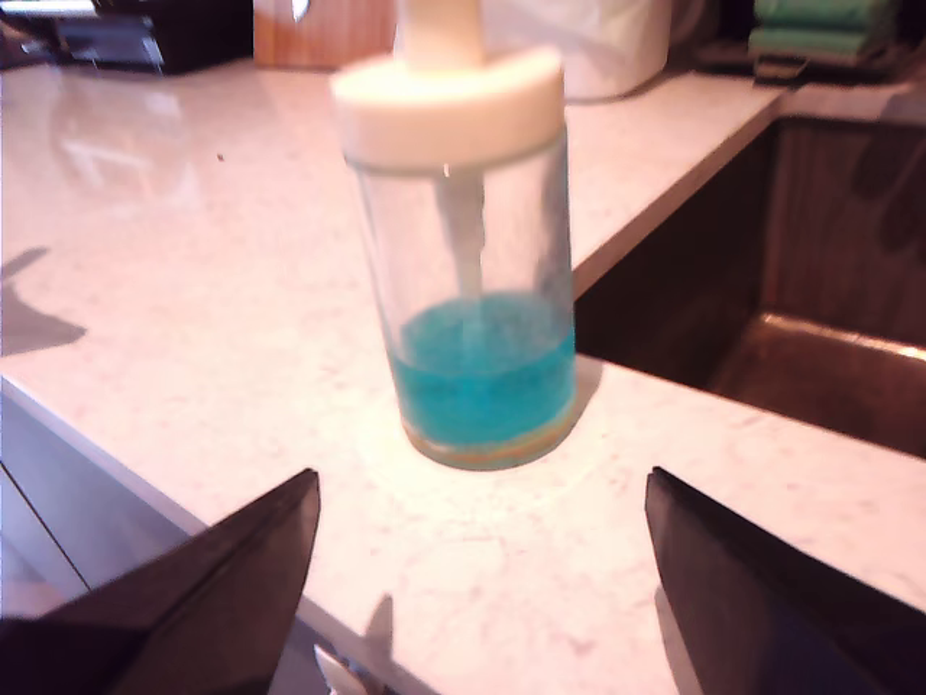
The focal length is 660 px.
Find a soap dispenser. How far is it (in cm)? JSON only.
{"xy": [452, 129], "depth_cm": 15.0}
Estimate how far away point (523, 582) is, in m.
0.17
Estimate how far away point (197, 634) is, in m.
0.09
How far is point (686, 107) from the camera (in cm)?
52.2
